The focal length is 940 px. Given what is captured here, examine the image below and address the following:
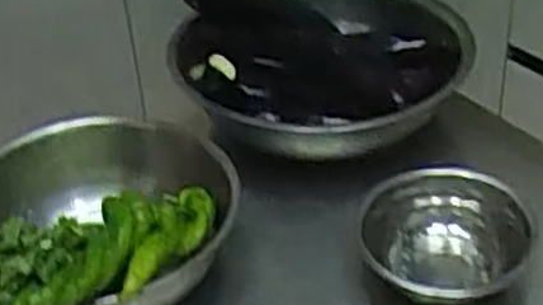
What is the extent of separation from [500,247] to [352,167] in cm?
18.2

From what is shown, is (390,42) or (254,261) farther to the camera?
(390,42)

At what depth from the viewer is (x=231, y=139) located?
1003 mm

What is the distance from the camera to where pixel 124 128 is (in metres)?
1.01

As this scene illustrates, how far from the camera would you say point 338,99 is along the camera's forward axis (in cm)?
108.0

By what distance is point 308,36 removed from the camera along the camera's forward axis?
1132 millimetres

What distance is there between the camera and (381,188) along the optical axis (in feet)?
3.05

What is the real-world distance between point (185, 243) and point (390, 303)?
194 mm

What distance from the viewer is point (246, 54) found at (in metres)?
1.17

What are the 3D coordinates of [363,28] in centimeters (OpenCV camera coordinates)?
(10.9, -14.6, 110.8)

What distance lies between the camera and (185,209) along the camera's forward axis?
89.9cm

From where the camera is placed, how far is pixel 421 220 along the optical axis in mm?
898

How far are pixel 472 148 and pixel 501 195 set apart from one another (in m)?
0.28

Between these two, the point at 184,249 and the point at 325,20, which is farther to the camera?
the point at 325,20

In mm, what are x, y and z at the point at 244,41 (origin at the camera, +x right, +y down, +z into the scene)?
(-33, -138, 1183)

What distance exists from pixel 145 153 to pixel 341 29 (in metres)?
0.31

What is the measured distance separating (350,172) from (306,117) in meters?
0.07

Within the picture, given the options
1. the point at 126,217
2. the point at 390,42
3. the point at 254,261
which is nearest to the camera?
the point at 126,217

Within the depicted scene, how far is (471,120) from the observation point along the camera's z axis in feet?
3.61

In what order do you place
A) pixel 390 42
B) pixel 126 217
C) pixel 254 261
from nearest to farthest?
pixel 126 217 < pixel 254 261 < pixel 390 42

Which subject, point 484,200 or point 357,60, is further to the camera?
point 357,60

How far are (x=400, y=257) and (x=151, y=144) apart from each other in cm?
29.0

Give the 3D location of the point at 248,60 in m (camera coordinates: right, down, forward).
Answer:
(-0.028, -0.113, 1.164)
